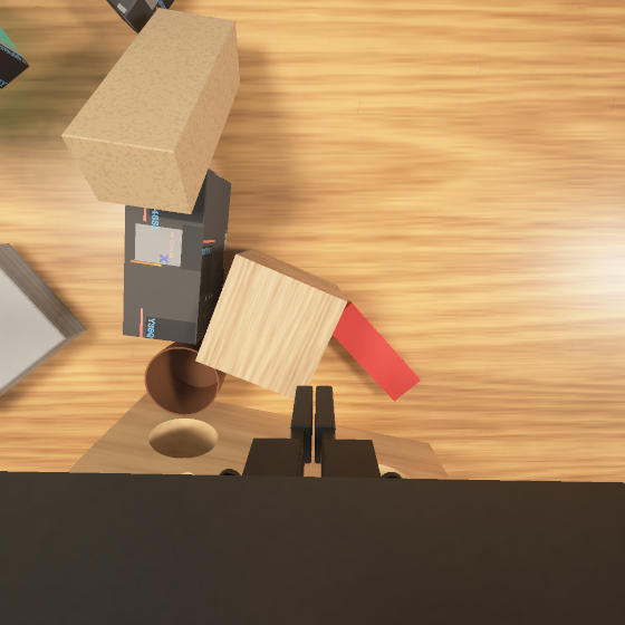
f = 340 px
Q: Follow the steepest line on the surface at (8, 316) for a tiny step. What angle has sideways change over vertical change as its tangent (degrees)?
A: 90
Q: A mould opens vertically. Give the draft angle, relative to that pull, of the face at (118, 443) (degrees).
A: 0
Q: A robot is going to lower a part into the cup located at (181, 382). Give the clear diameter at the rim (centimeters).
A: 4.4
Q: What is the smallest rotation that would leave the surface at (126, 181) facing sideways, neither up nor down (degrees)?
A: 43
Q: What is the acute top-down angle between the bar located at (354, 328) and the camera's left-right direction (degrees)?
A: 48
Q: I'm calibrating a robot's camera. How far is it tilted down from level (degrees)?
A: 77
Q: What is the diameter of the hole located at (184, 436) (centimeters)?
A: 4.0
